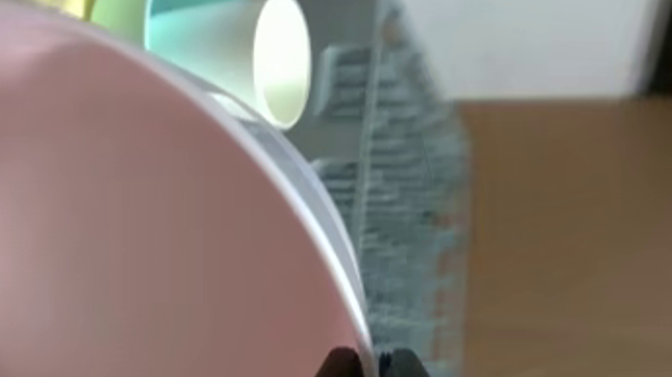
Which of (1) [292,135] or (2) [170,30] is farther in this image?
(1) [292,135]

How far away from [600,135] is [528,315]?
34.3 cm

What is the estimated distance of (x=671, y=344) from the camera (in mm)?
1013

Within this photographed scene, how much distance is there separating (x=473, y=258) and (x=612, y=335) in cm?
25.9

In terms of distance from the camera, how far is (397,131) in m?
0.63

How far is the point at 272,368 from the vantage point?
0.389 ft

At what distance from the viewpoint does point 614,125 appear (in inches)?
43.54

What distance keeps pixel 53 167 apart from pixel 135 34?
0.21 meters

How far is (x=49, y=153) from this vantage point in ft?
0.40

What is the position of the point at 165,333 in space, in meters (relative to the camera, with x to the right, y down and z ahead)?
(-0.033, 0.028, 0.124)

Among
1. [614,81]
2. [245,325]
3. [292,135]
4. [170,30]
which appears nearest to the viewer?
[245,325]

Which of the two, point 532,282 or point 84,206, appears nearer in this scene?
point 84,206

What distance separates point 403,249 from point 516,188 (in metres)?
0.51

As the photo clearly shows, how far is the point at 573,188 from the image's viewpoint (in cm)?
110.6

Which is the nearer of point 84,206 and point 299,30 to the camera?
point 84,206

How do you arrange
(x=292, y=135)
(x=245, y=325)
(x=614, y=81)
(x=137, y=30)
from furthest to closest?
(x=614, y=81) > (x=292, y=135) > (x=137, y=30) > (x=245, y=325)

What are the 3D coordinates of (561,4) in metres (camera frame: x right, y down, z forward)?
(0.299, -0.243, 0.815)

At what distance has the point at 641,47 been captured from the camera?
91.8cm

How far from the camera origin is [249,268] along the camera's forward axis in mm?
117

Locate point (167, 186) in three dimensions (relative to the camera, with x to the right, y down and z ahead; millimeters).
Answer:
(-31, 0, 118)

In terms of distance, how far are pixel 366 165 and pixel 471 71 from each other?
2.036ft

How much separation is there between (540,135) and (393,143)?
62.0cm

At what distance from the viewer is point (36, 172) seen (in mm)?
123
